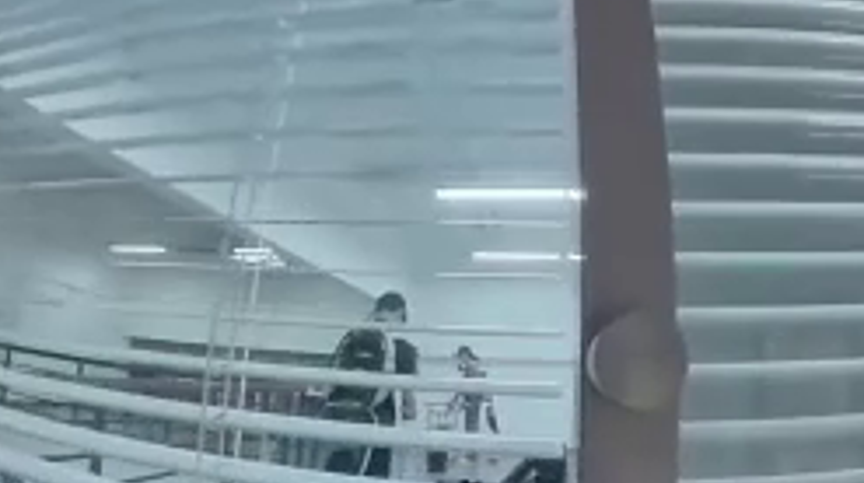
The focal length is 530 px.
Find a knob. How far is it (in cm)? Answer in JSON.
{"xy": [634, 358], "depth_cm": 17.4}
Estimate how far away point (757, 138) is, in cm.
19.3
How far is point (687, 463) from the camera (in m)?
0.163
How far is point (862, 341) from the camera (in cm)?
16.7
